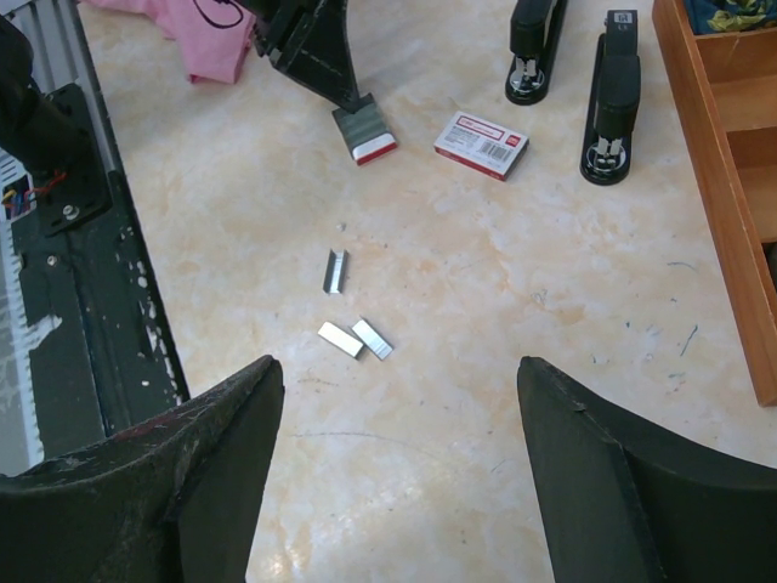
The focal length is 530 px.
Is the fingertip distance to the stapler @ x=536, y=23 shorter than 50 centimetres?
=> yes
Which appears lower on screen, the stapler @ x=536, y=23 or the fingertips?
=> the fingertips
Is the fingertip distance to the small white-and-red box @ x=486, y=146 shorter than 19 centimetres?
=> no
